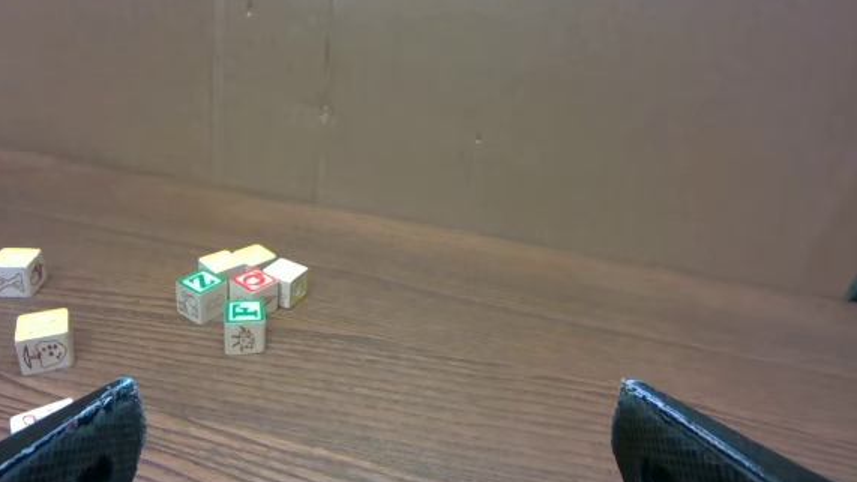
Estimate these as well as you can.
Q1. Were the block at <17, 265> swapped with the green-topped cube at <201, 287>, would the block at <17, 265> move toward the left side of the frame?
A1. no

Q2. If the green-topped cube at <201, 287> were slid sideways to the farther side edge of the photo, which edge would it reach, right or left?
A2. right

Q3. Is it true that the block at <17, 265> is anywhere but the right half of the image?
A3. yes

